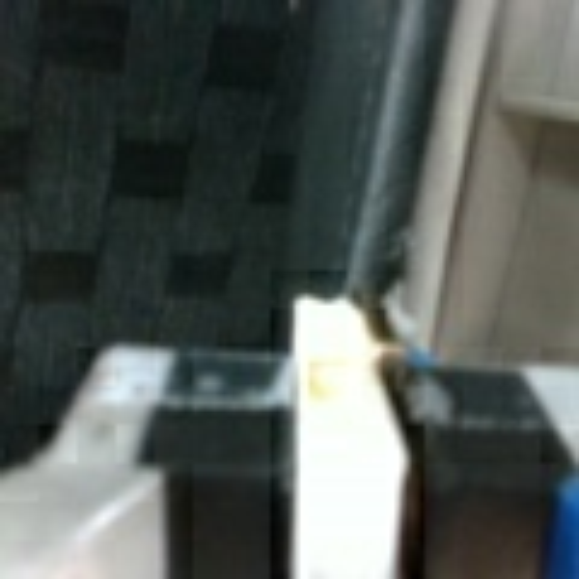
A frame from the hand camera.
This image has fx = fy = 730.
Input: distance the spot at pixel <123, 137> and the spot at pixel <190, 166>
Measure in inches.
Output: 1.4 inches
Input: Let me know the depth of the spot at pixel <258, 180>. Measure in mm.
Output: 385 millimeters
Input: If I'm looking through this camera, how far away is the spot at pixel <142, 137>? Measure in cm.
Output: 34.7 centimeters
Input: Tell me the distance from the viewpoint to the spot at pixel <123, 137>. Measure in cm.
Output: 34.3 centimeters
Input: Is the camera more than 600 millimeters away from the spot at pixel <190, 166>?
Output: no
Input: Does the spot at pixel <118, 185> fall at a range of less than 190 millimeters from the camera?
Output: no
